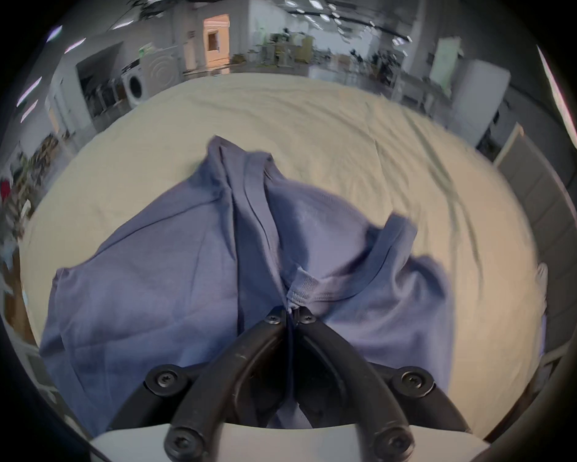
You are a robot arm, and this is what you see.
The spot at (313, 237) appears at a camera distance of 6 inches.
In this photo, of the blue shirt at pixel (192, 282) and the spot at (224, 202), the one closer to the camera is the blue shirt at pixel (192, 282).
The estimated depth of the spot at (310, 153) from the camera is 9 inches.
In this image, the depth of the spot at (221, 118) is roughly 11 inches.
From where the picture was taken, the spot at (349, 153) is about 9 inches away.
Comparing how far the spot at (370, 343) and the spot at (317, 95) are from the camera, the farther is the spot at (317, 95).
